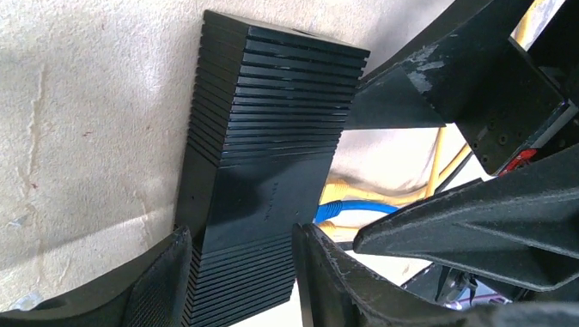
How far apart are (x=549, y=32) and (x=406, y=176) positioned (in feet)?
0.49

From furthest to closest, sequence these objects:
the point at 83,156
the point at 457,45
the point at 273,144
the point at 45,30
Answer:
1. the point at 457,45
2. the point at 273,144
3. the point at 83,156
4. the point at 45,30

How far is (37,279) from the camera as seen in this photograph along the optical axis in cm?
13.2

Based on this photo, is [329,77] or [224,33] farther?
[329,77]

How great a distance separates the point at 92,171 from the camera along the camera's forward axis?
129 millimetres

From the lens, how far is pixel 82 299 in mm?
72

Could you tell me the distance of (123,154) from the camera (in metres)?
0.13

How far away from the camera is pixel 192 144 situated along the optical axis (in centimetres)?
14.4

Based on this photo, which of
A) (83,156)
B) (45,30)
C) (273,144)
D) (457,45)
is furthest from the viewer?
(457,45)

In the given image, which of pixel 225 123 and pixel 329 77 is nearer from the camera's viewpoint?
pixel 225 123

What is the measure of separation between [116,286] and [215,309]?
0.09m

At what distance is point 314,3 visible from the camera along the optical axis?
0.535ft

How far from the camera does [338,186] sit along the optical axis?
21.5 centimetres

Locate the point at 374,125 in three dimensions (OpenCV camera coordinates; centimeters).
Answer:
(4.3, -1.9, 19.4)

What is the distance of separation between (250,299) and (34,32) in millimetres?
142

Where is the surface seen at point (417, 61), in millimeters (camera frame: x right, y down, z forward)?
(57, -46, 170)

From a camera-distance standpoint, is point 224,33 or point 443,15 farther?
point 443,15

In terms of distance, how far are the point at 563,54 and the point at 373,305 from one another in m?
0.15

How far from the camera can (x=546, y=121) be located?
0.16m

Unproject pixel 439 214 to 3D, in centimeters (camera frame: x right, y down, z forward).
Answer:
(5.0, 1.7, 12.7)

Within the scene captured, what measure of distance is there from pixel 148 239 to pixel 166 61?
0.08 m

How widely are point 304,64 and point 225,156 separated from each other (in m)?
0.04

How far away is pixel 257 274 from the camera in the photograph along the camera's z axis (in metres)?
0.17
